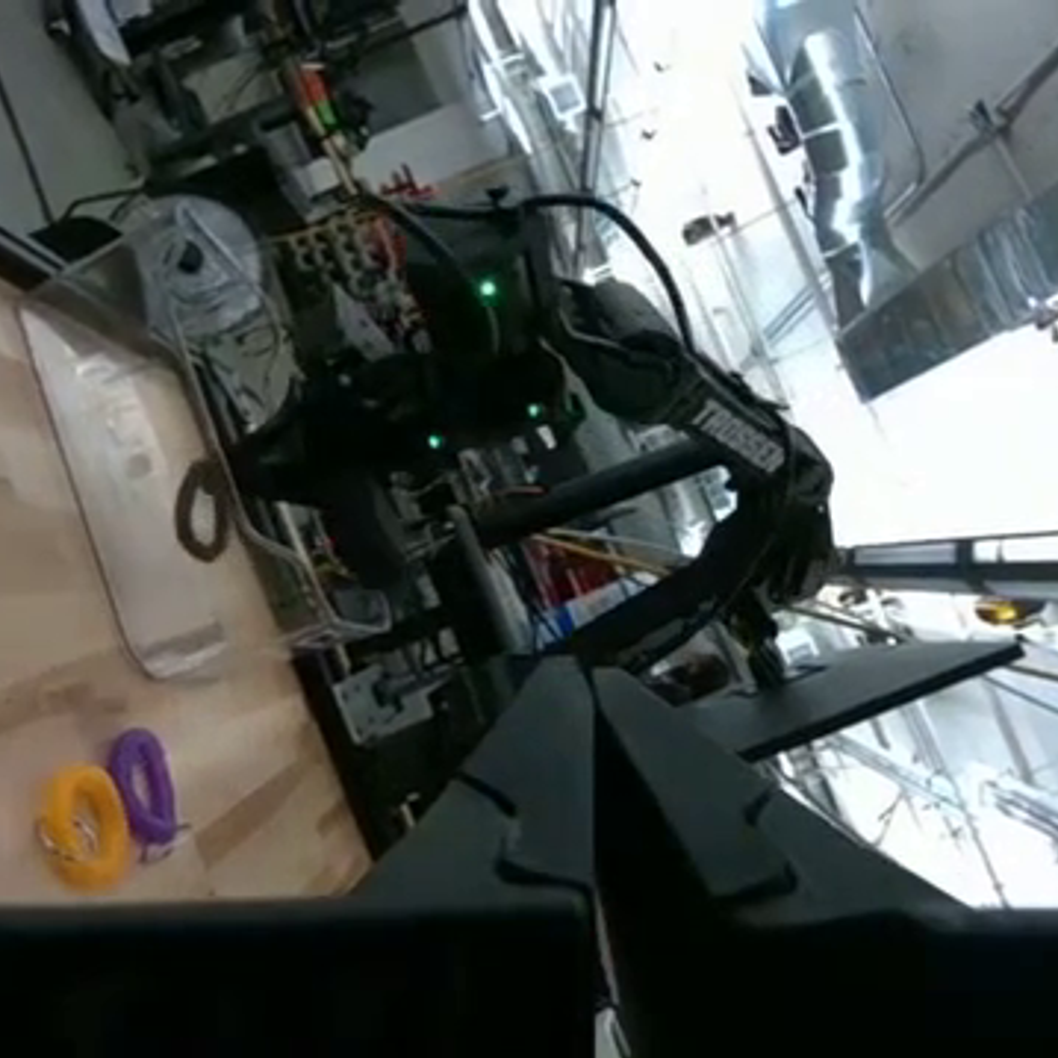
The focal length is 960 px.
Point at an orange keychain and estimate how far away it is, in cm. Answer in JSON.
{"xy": [92, 844], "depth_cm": 43.7}
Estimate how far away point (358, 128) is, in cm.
312.2
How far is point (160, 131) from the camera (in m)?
3.090
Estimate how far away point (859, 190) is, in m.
3.399
